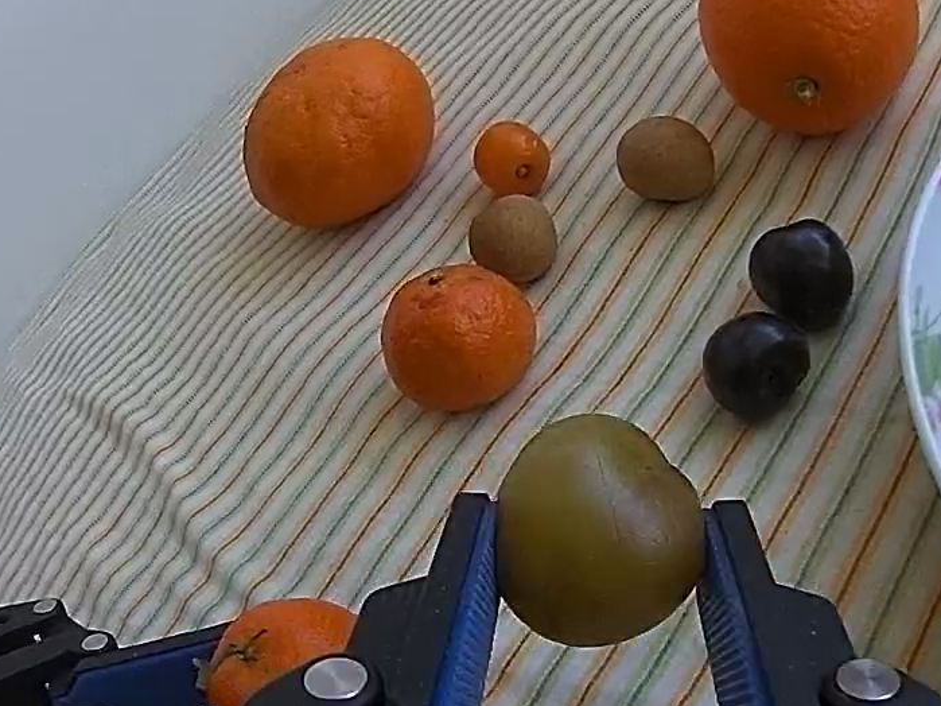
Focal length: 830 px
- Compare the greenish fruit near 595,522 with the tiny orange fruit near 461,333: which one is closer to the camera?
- the greenish fruit
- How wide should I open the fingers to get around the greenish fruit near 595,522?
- 2.7 cm
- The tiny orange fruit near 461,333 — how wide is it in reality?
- 3.8 cm
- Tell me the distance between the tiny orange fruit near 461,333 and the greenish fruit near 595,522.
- 9.6 cm
